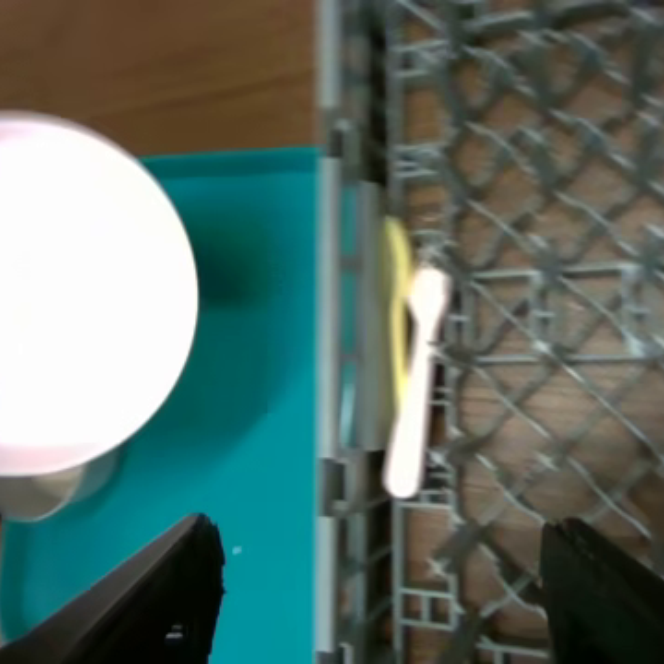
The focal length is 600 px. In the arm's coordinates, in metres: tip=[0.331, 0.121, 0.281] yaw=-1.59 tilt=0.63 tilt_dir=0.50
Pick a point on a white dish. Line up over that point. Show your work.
White dish: pixel (10, 279)
Where the gripper would land: (539, 435)
Offset right in the picture ~ -0.274 m
Offset up in the picture ~ 0.086 m
Picture right, in the arm's axes = (cos(yaw), sin(yaw)) = (cos(-1.59), sin(-1.59)) = (-0.019, -1.000)
Picture up, in the arm's axes = (-sin(yaw), cos(yaw)) = (1.000, -0.019)
Move = offset right * picture right + offset up * picture up = -0.274 * (-0.019, -1.000) + 0.086 * (1.000, -0.019) = (0.091, 0.272) m
New position = tip + move = (0.331, 0.121) + (0.091, 0.272) = (0.422, 0.393) m
Length of the move = sqrt(0.091**2 + 0.272**2) = 0.287 m
Lined up already (within 0.02 m)? 0.287 >= 0.02, so no
